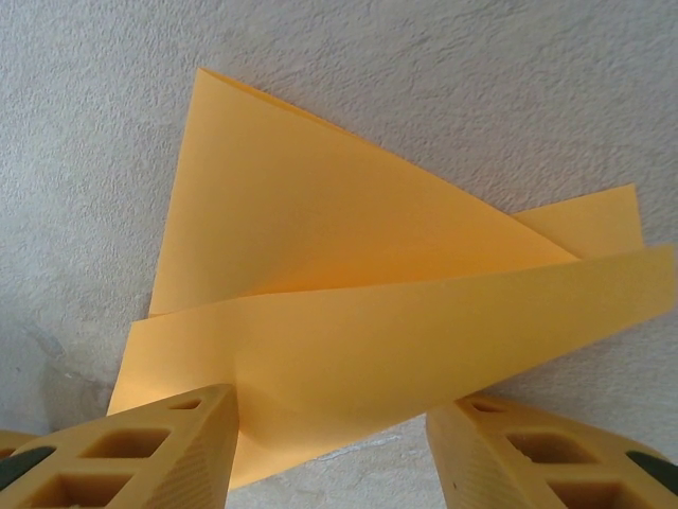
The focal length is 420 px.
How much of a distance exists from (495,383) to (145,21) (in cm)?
9.2

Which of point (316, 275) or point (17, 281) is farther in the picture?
point (17, 281)

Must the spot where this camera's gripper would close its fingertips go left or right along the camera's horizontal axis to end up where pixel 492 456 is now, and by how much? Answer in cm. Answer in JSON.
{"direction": "right", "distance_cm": 2.3}

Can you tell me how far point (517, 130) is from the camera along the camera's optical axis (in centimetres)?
6.1

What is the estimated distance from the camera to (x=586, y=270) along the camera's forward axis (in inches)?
2.59

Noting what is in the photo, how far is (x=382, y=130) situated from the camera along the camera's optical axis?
6.7 cm

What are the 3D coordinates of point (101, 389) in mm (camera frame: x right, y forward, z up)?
(-70, 124, -41)

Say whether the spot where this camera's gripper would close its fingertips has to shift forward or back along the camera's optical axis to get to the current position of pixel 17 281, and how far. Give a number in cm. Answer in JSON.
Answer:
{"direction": "forward", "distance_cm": 1.7}

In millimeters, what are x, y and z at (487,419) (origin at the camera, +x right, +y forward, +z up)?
(27, 74, -30)

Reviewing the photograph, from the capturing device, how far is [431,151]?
0.066m

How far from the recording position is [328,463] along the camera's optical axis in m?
0.110

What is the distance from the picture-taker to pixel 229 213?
0.079m

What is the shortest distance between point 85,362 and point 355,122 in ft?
0.348

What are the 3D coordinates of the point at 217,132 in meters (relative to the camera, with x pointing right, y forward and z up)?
(-0.021, 0.073, 0.021)

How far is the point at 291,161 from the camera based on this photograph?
0.233 feet

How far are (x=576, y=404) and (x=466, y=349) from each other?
2.7cm

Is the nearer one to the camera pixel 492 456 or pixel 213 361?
pixel 492 456

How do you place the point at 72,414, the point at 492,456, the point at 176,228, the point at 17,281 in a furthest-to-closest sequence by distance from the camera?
the point at 72,414 → the point at 17,281 → the point at 176,228 → the point at 492,456

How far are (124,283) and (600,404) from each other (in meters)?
0.106

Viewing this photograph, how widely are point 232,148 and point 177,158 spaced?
14 mm

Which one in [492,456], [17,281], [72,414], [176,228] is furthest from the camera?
[72,414]

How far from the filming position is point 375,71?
2.48 inches

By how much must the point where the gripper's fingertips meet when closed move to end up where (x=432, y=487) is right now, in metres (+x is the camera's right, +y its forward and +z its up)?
(0.023, 0.009, -0.025)

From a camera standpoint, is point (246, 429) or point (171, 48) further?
point (246, 429)

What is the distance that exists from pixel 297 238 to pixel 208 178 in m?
0.020

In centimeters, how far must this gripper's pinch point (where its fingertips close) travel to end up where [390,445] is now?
1.9

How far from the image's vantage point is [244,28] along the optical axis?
0.214ft
